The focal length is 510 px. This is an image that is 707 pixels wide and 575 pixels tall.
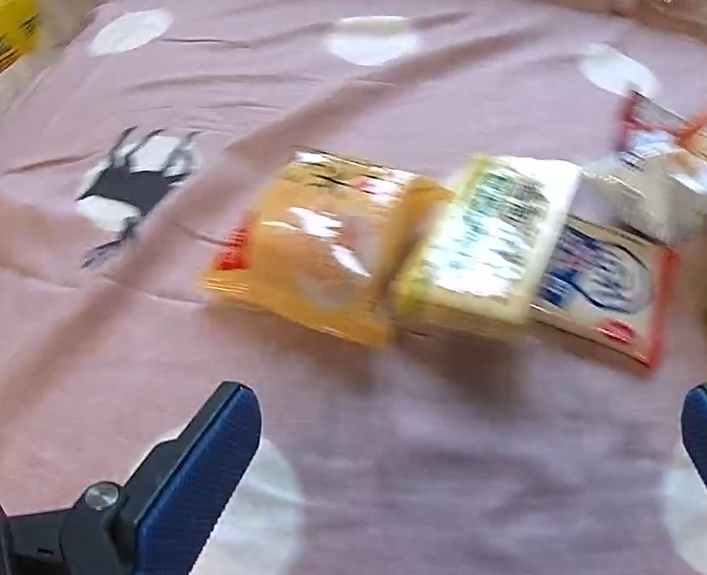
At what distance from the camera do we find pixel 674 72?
33.6 cm

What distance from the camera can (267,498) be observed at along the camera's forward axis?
0.166 metres

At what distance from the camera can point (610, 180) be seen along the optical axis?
0.211 metres

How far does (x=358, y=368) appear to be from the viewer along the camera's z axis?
0.644 ft

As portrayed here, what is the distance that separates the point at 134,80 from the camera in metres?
0.303

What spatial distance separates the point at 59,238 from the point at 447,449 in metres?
0.204

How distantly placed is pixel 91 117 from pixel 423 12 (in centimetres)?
26.3

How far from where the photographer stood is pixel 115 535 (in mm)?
70

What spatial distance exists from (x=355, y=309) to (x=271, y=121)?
138mm

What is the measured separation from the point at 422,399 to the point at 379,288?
0.045 meters

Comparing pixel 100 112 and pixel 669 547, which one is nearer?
pixel 669 547

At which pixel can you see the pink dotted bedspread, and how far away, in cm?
(61, 166), 25.7 cm

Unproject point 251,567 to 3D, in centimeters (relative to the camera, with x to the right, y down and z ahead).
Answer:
(-3.9, 9.2, 15.0)

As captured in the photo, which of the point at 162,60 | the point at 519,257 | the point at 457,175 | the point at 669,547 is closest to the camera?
the point at 669,547

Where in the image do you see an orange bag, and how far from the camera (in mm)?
(310, 249), 195 mm

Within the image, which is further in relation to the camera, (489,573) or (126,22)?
(126,22)

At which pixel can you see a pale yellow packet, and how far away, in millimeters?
[489, 240], 204 millimeters

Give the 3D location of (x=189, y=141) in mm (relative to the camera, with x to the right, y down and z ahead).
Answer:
(-95, -78, 268)

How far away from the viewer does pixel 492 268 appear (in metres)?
0.194

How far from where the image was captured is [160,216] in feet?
0.749
